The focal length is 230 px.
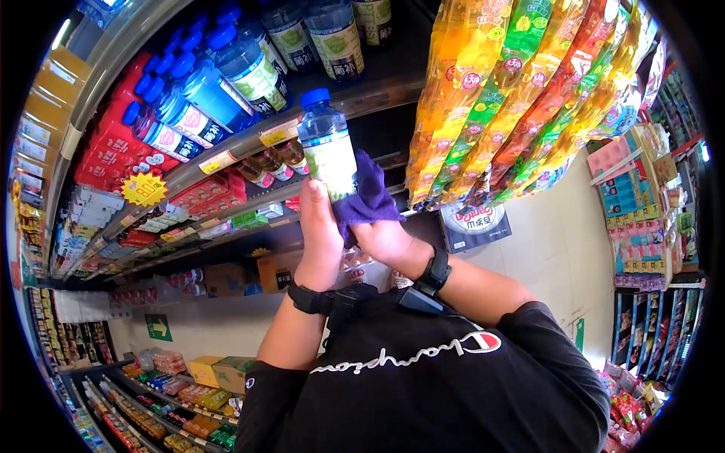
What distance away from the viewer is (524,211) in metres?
1.015

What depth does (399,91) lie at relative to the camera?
35.9cm

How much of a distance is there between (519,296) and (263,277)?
3.774 feet

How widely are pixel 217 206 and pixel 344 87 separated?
534 mm

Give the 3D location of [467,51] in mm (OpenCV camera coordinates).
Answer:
(82, -128, 131)

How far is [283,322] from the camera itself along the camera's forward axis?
0.974ft

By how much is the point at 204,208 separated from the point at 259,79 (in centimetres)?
53.2

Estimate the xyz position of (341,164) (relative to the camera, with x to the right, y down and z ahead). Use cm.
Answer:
(-2.5, -6.7, 29.6)

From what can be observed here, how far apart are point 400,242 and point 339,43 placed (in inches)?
11.29

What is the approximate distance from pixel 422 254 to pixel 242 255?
1263 millimetres

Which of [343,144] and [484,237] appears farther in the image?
[484,237]

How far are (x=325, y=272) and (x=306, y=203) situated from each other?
9.7 cm

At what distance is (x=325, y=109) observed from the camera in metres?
0.275

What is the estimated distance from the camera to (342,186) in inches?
11.83

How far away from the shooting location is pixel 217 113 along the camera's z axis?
1.011ft

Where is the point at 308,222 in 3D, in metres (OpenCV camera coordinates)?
(-0.070, 0.008, 0.301)

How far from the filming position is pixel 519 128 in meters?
0.278

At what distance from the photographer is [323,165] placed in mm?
284

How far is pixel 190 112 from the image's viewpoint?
255 mm
